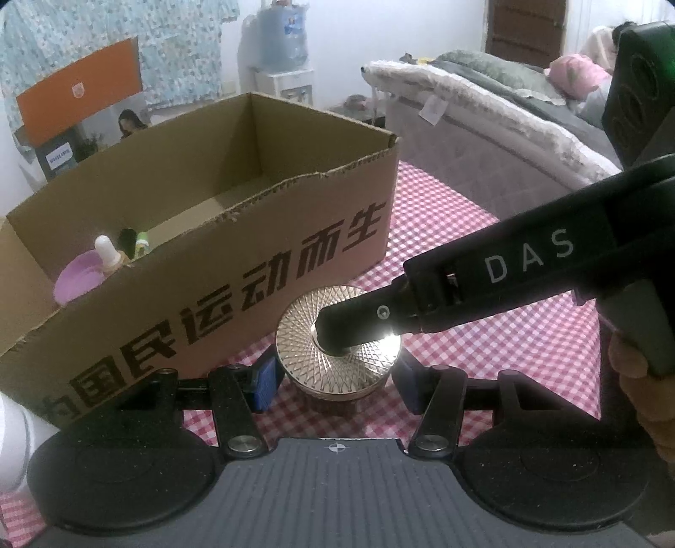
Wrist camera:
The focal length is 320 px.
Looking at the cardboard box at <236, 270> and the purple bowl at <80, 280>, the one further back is the purple bowl.
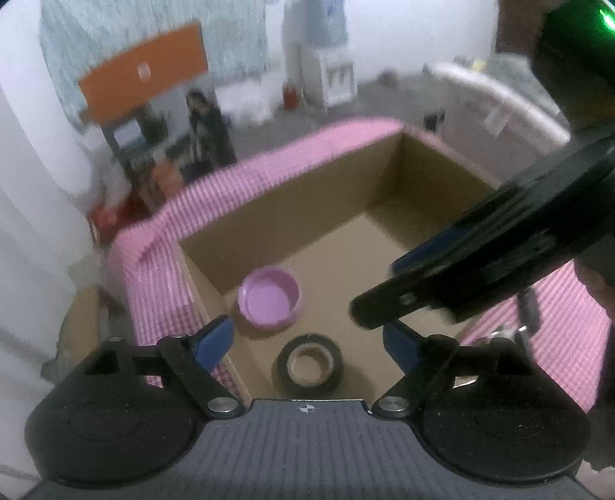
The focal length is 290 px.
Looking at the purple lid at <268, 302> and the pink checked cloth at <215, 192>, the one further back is the pink checked cloth.
